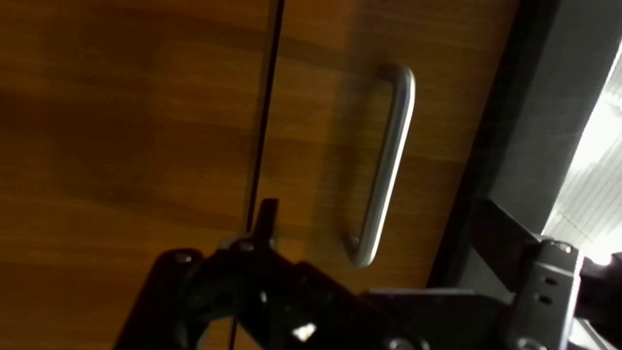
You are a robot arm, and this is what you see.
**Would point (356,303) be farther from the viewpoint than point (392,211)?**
No

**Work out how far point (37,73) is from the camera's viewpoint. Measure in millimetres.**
157 millimetres

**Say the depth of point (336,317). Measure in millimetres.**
78 millimetres

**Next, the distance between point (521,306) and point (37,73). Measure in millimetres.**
199 millimetres

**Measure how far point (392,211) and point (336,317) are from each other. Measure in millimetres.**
135 millimetres

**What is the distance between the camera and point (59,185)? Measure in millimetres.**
176 millimetres

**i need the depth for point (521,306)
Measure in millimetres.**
81 millimetres

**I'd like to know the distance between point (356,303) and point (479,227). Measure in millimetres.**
95 millimetres

